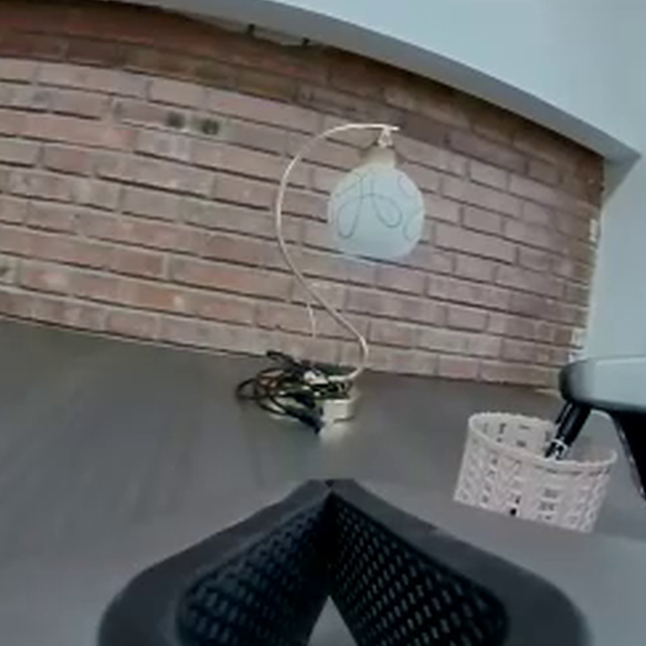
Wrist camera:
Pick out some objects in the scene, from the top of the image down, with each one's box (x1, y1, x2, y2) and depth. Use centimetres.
- small white table lamp: [275, 124, 426, 394], 48.1 cm
- white woven basket: [455, 413, 614, 532], 18.5 cm

